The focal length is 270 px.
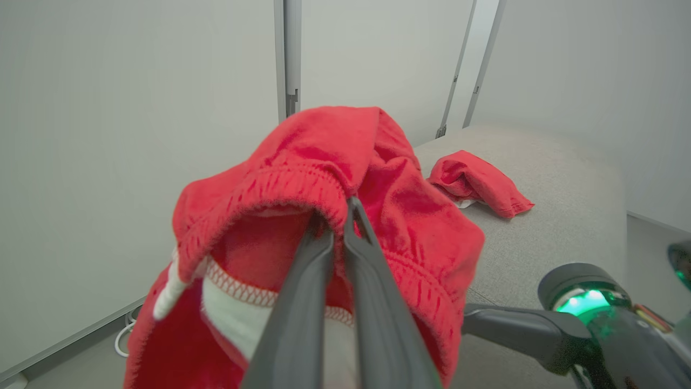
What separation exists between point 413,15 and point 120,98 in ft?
3.008

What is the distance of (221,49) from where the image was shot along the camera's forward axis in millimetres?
527

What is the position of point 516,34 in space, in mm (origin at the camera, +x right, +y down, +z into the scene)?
(742, -662, 1101)

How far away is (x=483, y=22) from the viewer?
1178 millimetres

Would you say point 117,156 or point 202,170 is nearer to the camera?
point 117,156

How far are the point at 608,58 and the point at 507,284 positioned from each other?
1129mm

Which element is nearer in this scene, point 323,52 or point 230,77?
point 230,77

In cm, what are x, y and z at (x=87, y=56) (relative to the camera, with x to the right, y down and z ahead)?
(-39.9, -20.3, 38.2)

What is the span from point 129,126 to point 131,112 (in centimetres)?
2.6

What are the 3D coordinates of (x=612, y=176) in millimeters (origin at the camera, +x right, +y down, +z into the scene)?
(764, -33, 716)

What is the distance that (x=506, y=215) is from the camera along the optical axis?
0.454m

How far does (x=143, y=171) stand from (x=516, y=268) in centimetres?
67.6

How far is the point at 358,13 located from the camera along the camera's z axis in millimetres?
739

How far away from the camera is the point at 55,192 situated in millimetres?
412

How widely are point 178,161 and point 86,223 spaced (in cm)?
19.4

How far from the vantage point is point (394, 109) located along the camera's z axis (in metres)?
1.083

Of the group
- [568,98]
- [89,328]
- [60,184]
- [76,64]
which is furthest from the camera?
[568,98]

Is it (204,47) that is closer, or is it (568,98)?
(204,47)

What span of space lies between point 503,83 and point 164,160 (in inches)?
53.99

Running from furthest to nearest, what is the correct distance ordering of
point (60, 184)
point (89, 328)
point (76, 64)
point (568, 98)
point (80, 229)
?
point (568, 98) → point (89, 328) → point (80, 229) → point (60, 184) → point (76, 64)

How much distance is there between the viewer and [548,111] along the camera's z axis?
1.113 m

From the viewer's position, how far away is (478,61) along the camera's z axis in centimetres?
125.4

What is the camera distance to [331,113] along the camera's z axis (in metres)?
0.117
